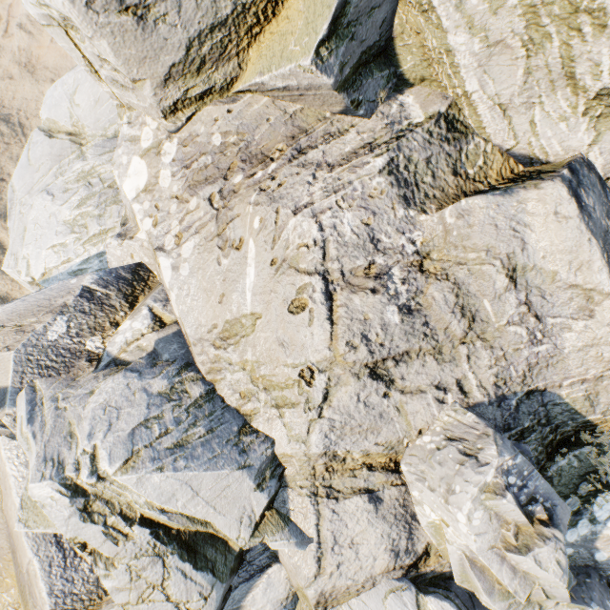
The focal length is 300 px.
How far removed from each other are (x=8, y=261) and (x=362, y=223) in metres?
15.4

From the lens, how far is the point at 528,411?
6.70 meters

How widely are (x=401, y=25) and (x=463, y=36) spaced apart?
1.39m

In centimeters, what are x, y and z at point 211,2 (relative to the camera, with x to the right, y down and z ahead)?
(-175, -563, 567)

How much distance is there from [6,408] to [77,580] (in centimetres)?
461

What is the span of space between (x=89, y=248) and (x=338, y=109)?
10.1 metres

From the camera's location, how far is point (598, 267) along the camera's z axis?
5.75m

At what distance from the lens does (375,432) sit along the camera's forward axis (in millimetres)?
6551

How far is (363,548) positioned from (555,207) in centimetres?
798

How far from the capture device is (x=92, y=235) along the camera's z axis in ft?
36.4

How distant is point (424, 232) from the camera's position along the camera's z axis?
251 inches

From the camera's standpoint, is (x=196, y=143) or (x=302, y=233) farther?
(x=196, y=143)

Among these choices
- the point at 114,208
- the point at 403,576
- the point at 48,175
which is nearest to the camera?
the point at 403,576

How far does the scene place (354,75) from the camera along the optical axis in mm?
6062

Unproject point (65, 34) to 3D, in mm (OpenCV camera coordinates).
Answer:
(-5032, -5672, 6402)

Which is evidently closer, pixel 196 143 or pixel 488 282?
pixel 488 282

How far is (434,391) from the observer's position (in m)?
6.51

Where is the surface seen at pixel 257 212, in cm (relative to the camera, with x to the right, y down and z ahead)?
(-103, -204, 668)

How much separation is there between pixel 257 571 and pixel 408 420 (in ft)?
16.8

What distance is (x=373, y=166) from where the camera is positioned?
6.18 metres

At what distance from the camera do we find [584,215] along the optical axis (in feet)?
18.6

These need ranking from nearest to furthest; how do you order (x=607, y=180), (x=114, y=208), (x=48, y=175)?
(x=607, y=180) < (x=114, y=208) < (x=48, y=175)

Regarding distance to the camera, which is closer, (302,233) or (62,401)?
(302,233)
